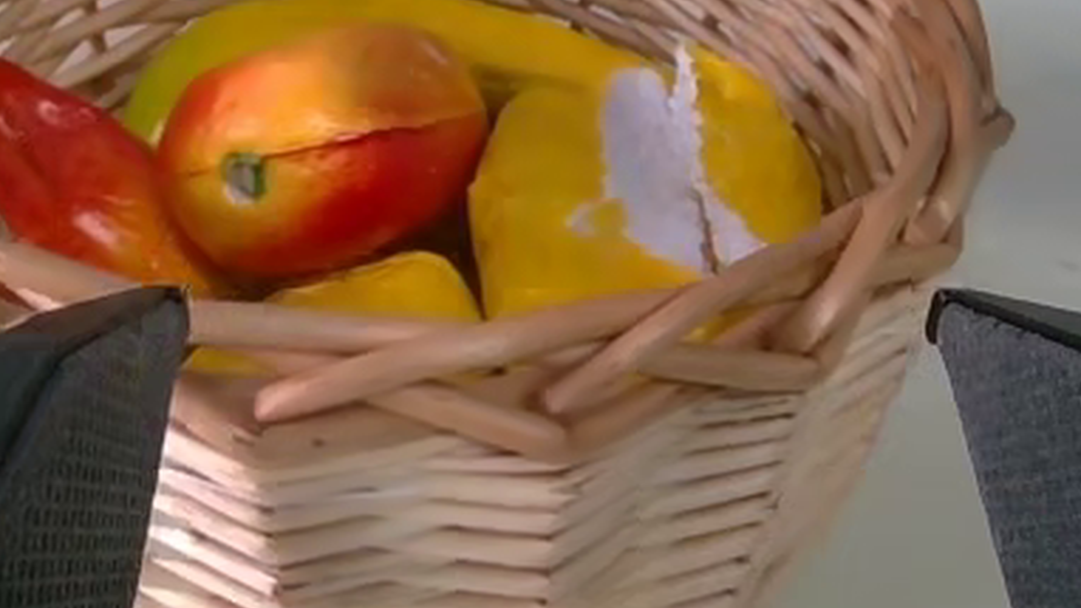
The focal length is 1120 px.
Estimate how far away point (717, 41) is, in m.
0.254
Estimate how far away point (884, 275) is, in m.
0.136
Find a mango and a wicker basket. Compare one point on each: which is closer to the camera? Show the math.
Mango: at (324, 151), depth: about 20.3 cm
Wicker basket: at (488, 530), depth: about 14.0 cm
Comparison: 14.0 < 20.3
Answer: wicker basket
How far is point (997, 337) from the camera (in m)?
0.094
